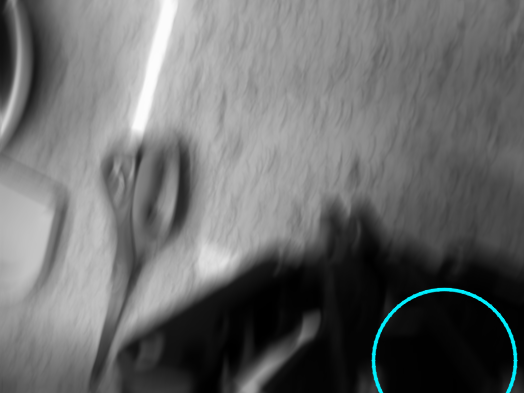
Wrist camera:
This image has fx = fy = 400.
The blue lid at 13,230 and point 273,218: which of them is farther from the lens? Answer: The blue lid at 13,230.
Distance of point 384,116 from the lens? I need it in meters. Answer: 0.232 m.
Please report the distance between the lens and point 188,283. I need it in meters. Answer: 0.293 m.
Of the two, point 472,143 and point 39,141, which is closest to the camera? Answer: Point 472,143.
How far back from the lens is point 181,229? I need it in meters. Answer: 0.292 m.
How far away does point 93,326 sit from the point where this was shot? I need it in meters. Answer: 0.331 m.
